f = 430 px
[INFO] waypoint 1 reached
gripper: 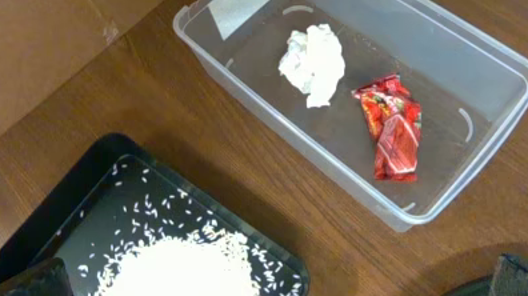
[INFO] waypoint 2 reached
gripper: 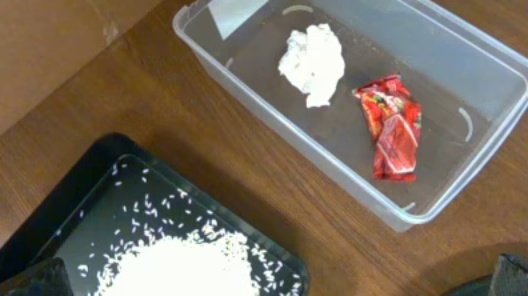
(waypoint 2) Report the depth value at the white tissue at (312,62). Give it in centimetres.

48.3 centimetres.

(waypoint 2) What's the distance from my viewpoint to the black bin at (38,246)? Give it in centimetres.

43.7 centimetres.

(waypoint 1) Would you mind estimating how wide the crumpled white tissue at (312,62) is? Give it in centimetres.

7.2 centimetres.

